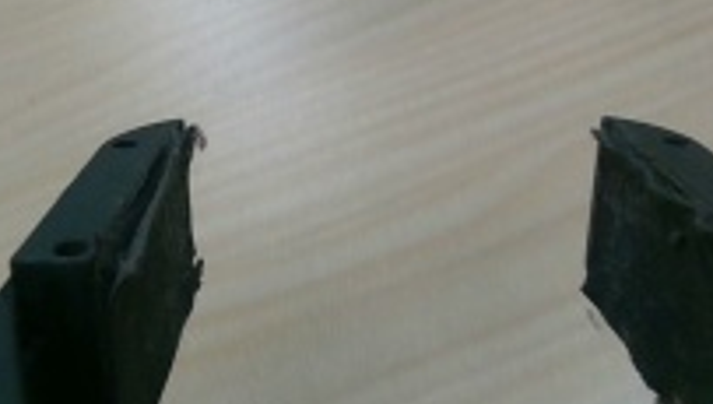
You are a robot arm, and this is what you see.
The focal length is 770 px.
### Which would the camera see as farther away: pixel column 514, row 377 or pixel column 356, row 117? Answer in a sentence.
It's pixel column 356, row 117.

### what depth is pixel column 342, row 339 at
No need to be exact. Answer in a sentence.
Its depth is about 7 inches.

### Estimate the distance from the camera to pixel column 693, row 310. No need to be exact. Tell me briefly.
Estimated at 3 inches.

### How far is pixel column 247, row 166 to pixel column 454, row 293? No need to be exact. Answer in a sentence.
I get 3 inches.

### What's the camera's distance to pixel column 247, row 166? No need to be exact. Answer in a sentence.
The camera is 8 inches from pixel column 247, row 166.

### With pixel column 454, row 293 as zero, what's the depth of pixel column 142, row 121? No need to be exact. Answer in a sentence.
I'd say 2 inches.

### Using depth, how far is pixel column 514, row 377 from pixel column 693, row 310? No need to be exact. Tell me briefly.
About 3 inches, straight-line.

### How far from pixel column 342, row 339 is pixel column 142, row 121? No need to be exact. Tell me briefly.
About 4 inches.

